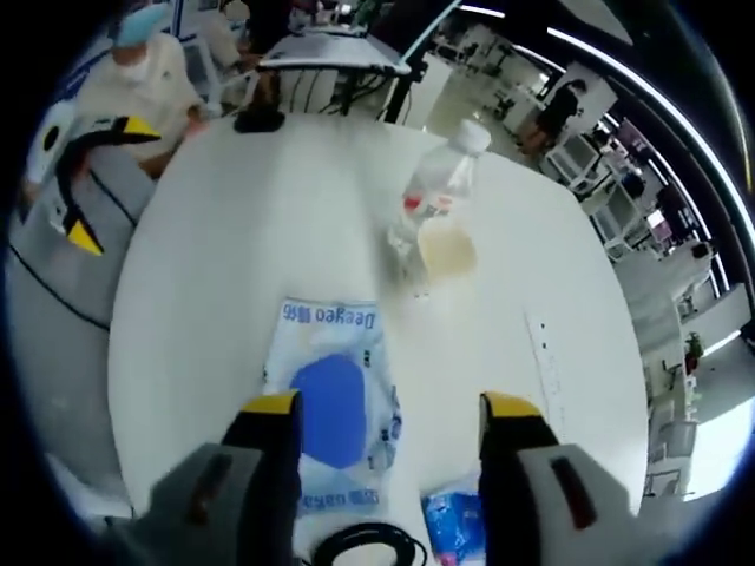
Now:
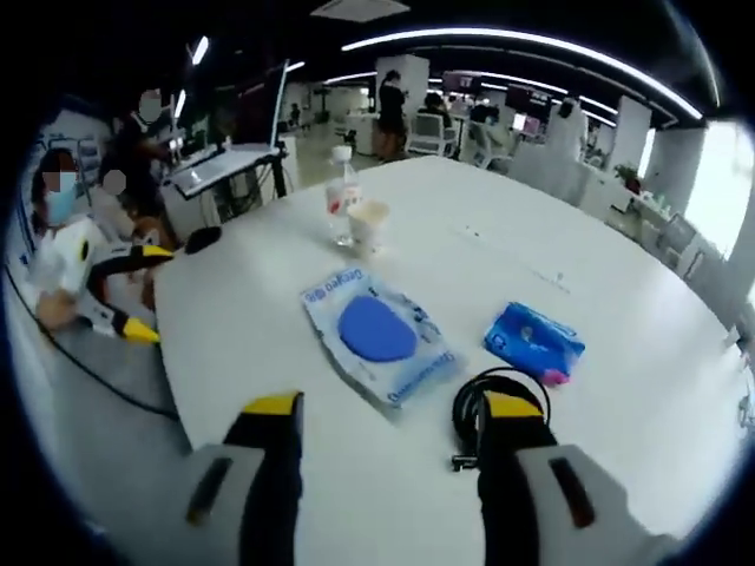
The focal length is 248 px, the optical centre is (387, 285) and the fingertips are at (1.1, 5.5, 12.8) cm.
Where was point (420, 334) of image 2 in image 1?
[369, 453]
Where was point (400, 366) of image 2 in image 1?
[318, 471]
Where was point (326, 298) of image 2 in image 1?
[306, 327]
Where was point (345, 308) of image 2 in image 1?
[317, 359]
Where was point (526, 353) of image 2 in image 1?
[449, 536]
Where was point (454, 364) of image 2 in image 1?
[371, 508]
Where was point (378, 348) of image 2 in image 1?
[314, 438]
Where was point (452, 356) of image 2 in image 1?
[377, 498]
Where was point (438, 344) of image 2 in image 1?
[375, 477]
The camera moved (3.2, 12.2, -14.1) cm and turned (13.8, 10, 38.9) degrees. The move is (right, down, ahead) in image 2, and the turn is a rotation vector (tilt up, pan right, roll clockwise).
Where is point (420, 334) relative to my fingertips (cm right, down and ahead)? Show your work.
In image 1: (369, 453)
Lens distortion: too large to triangulate
Depth by eye ~ 29.5 cm
Right of the camera = (x - centre x) * depth / focal length = (420 - 387) * 29.5 / 248 = 3.9 cm
Down from the camera = (y - centre y) * depth / focal length = (334 - 285) * 29.5 / 248 = 5.8 cm
Offset = (right, down, depth) - fingertips = (3.9, 5.8, 29.5) - (1.1, 5.5, 12.8) = (2.8, 0.3, 16.7) cm
Would the fingertips close on that exact spot? no
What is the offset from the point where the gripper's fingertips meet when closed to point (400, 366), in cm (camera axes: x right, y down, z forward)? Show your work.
In image 1: (318, 471)
Lens distortion: too large to triangulate
Depth by eye ~ 26.3 cm
Right of the camera ~ 1.4 cm
Down from the camera ~ 8.9 cm
Offset = (right, down, depth) - fingertips = (1.4, 8.9, 26.3) - (1.1, 5.5, 12.8) = (0.3, 3.4, 13.5) cm
Would the fingertips close on that exact spot? no
